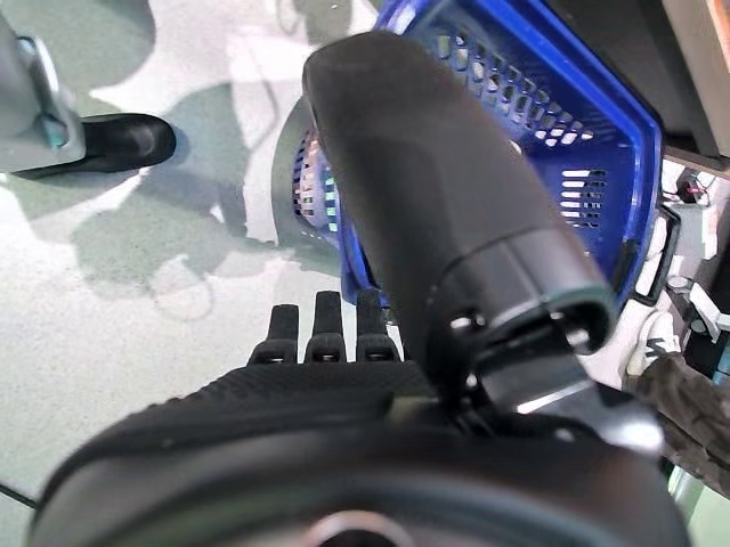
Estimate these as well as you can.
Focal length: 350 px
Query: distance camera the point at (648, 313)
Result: 120.5 centimeters
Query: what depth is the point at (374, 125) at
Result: 6.8 centimeters
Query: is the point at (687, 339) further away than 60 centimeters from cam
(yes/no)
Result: Yes
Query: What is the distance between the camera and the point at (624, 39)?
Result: 43.3 centimeters
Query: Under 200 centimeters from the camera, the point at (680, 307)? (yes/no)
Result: Yes
